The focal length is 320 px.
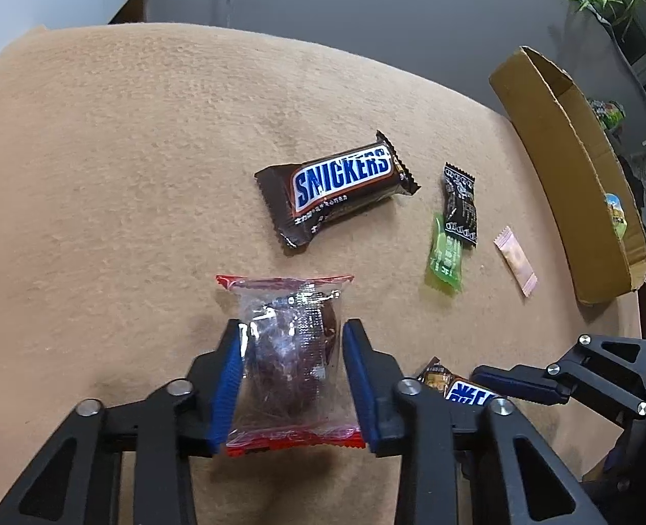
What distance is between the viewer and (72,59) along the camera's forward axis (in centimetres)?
12.2

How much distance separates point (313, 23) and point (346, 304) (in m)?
0.611

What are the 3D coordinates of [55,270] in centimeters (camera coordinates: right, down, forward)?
(-11.7, 0.5, 10.2)

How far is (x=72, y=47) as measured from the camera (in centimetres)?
12.3

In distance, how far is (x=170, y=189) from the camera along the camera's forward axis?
0.130 meters

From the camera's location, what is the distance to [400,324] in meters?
0.152

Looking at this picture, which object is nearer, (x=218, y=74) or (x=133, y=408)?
(x=133, y=408)

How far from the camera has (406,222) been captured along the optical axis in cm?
16.9

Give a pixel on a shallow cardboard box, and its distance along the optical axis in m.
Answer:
(558,163), 0.215 m

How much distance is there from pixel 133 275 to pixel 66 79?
0.140 meters

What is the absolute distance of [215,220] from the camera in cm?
13.4

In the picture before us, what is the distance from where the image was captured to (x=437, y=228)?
0.569ft

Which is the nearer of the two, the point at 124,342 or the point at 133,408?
the point at 133,408

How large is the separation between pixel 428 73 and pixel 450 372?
2.331 feet

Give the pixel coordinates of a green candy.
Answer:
[444, 257]

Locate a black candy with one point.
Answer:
[461, 204]

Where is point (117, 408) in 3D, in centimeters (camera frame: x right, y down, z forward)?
(-5.5, 4.2, 6.7)

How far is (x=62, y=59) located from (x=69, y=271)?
0.498 ft

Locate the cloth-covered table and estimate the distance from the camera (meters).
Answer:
(98,163), 0.119 meters

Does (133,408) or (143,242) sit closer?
(133,408)

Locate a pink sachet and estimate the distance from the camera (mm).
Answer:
[517,260], 193 mm

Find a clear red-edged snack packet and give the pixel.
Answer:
(290, 357)

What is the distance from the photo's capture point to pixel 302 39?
538mm
